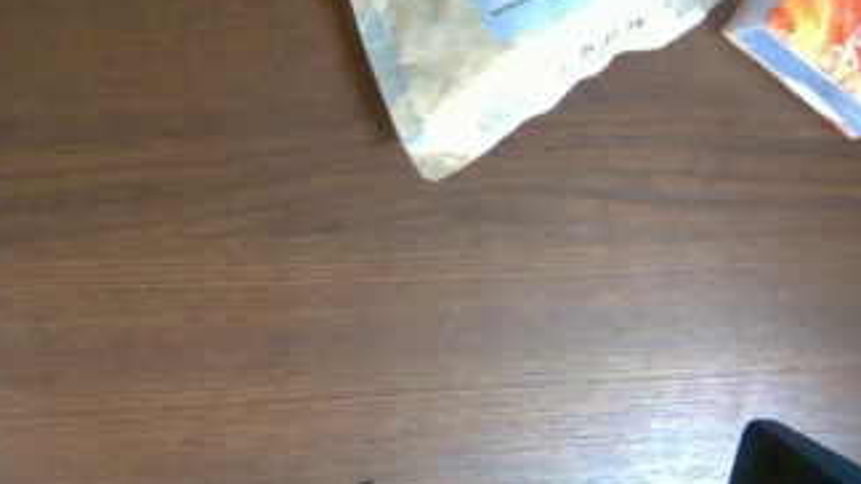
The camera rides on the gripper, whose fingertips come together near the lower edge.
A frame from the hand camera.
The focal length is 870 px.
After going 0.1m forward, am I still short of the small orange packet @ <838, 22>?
Yes.

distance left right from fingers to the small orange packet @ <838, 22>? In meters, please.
0.19 right

